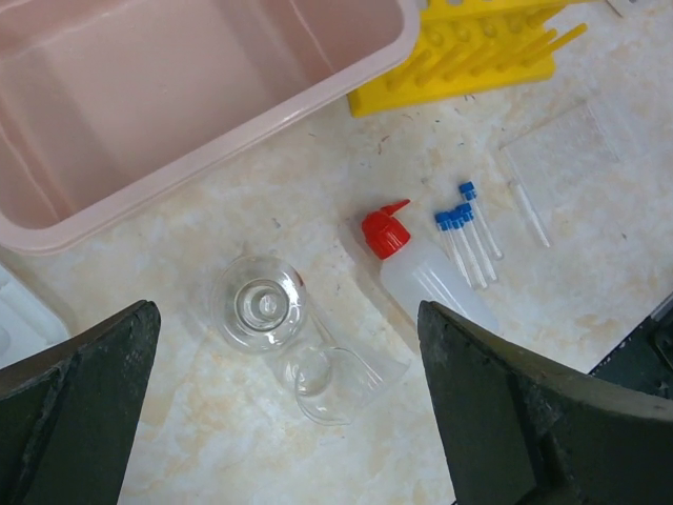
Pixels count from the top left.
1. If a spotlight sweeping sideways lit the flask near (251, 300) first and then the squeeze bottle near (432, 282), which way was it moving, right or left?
Right.
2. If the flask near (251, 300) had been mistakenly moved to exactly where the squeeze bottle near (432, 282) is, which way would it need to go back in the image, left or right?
Left.
